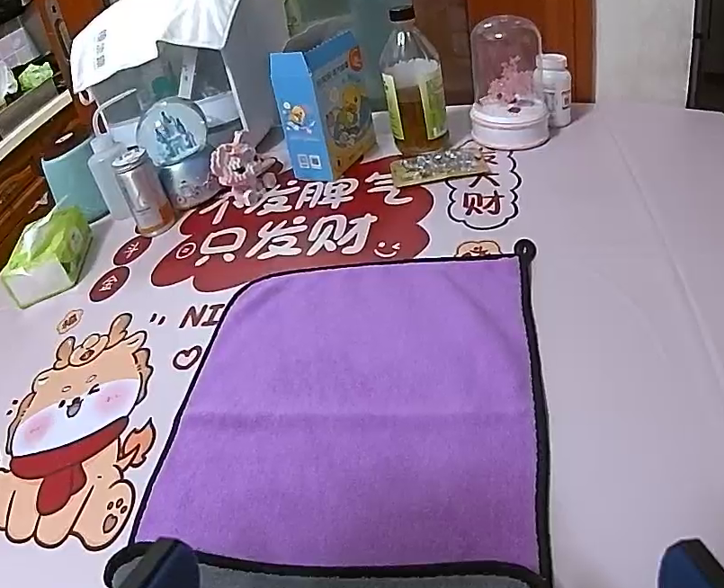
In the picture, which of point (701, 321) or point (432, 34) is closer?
point (701, 321)

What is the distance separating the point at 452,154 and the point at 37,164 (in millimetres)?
1630

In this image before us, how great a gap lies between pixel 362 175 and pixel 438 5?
1.137ft

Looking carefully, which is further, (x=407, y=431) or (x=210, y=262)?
(x=210, y=262)

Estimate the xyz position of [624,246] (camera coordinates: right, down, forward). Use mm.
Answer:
(256, -53, 500)

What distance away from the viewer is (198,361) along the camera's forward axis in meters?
0.496

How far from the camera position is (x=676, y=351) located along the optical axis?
1.273ft

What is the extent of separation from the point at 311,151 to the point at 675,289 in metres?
0.457

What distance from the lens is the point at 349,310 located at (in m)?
0.495

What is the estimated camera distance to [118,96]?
2.279 ft

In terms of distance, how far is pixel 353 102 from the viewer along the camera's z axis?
2.299 feet

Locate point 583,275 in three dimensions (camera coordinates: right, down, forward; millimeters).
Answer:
(202, -21, 479)

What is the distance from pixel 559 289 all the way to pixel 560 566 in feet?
0.841

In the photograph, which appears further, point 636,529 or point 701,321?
point 701,321

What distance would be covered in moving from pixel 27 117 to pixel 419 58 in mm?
1692

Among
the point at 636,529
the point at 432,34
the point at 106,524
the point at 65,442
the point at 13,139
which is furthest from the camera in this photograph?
the point at 13,139

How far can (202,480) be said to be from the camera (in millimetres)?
385

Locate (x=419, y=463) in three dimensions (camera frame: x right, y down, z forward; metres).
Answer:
(0.038, 0.115, 0.359)

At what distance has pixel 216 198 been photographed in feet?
2.454

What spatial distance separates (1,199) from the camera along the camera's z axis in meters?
1.506

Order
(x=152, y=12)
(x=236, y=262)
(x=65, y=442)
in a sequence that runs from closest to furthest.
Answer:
(x=65, y=442), (x=236, y=262), (x=152, y=12)

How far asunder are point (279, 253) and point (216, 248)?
9.3 cm

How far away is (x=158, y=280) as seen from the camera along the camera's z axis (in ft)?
2.030
